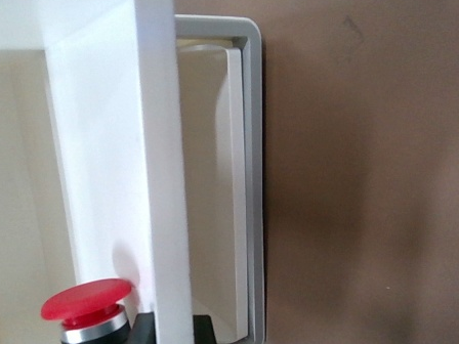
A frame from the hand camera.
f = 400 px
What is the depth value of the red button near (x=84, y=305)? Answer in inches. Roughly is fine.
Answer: Roughly 6 in.
